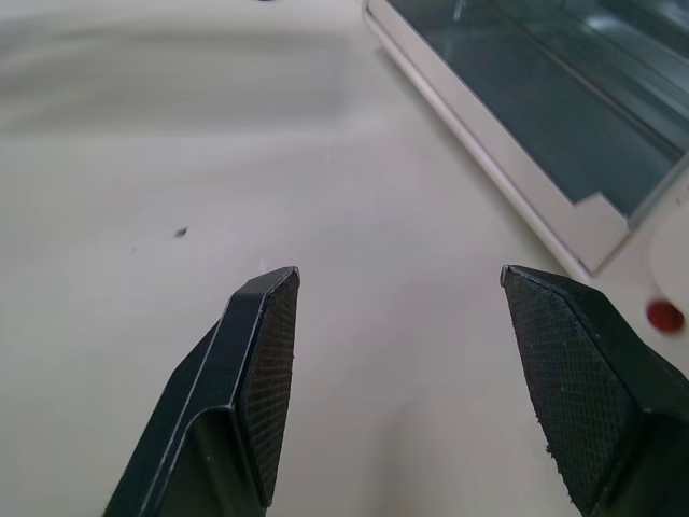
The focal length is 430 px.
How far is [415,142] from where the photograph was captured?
0.27m

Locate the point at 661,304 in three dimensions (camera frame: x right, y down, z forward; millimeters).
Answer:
(112, 16, 146)

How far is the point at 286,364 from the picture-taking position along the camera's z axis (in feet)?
0.27

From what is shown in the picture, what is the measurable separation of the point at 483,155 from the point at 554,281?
0.529 ft

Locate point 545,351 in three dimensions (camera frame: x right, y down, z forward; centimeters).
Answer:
(3.9, 1.8, 7.9)

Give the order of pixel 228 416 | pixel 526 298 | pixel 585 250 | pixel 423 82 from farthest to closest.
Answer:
pixel 423 82 → pixel 585 250 → pixel 526 298 → pixel 228 416

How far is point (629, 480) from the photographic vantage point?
0.06 metres

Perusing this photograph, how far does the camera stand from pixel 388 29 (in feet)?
0.99

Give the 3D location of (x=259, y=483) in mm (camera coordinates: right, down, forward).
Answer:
(-12, 35, 66)

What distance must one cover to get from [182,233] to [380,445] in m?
0.15

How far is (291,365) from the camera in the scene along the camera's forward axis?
0.09 metres

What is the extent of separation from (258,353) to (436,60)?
9.91 inches

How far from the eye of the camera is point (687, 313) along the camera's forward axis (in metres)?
0.13

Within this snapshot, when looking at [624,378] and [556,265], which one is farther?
[556,265]

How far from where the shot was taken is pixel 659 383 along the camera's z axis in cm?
5.8

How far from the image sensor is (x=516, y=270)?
9.6cm

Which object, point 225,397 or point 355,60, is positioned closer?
point 225,397

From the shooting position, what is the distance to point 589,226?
17.3 cm

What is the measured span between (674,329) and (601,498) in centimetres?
11.1

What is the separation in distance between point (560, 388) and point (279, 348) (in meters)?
0.05

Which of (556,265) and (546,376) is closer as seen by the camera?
(546,376)

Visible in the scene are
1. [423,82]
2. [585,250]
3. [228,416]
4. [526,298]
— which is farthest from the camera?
[423,82]
